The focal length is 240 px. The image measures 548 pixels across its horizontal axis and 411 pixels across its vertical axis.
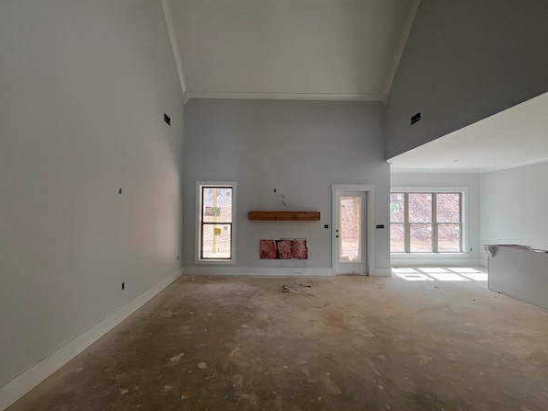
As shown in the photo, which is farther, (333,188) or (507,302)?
(333,188)

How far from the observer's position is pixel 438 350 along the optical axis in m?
2.51

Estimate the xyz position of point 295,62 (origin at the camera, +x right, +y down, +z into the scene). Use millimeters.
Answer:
(428, -2891, 5022)

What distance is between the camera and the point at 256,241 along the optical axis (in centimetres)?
555

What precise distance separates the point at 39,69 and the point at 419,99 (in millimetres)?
5056

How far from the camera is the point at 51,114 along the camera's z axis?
2062mm

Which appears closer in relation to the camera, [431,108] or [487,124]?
[487,124]

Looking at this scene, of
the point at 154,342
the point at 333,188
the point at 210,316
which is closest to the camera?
the point at 154,342

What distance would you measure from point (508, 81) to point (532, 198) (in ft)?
15.7

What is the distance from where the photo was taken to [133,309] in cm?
337

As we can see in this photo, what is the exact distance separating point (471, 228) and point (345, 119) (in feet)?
16.1

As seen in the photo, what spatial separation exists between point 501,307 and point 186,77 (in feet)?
23.0

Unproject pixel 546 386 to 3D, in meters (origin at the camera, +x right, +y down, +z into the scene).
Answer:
(2.20, 1.46, 2.01)

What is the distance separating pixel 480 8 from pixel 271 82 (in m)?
3.44

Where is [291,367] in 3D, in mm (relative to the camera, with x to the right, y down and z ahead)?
(147, 1442, 2160)

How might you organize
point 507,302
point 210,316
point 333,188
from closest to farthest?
point 210,316 → point 507,302 → point 333,188

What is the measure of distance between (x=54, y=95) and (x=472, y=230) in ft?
29.9

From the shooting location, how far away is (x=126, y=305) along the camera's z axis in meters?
3.19

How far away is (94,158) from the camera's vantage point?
8.51 ft

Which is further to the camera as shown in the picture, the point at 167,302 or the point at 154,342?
the point at 167,302

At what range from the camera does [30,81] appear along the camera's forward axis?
1877 millimetres

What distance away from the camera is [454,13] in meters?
3.44

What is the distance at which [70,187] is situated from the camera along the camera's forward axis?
7.44ft
